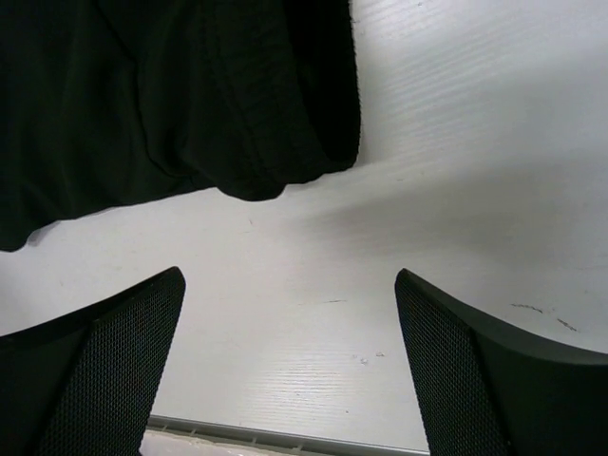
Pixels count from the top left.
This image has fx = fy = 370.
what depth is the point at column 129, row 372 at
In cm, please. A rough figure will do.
10 centimeters

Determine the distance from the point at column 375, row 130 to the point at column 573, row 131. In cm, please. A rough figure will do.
8 centimeters

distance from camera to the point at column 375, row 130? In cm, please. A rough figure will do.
19 centimeters

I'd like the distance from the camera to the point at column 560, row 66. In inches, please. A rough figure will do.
6 inches

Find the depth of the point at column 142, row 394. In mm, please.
112 millimeters

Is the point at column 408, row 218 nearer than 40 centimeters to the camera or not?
Yes

